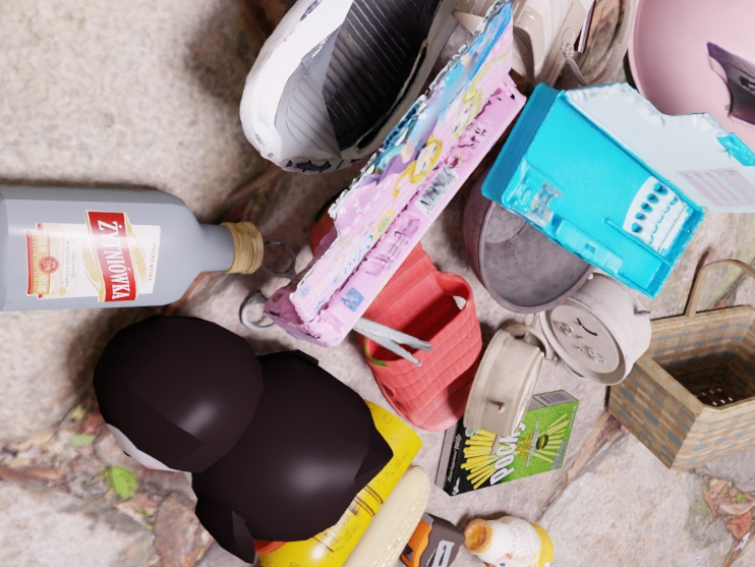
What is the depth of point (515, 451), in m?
0.908
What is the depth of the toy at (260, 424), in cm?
63.1
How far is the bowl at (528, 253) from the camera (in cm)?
77.1
